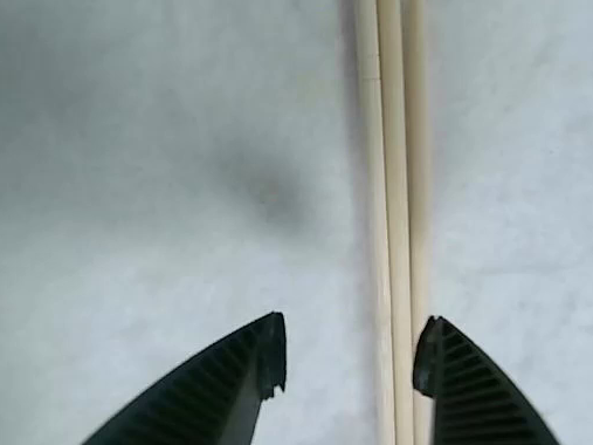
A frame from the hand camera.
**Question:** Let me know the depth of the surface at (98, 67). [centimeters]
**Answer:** 13.9

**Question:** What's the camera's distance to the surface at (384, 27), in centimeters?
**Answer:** 14.2

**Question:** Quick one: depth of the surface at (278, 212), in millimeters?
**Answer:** 153

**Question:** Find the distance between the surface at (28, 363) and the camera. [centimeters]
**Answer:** 15.7

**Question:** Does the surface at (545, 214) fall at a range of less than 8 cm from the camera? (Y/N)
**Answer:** N

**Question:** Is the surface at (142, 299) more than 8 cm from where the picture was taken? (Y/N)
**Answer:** Y

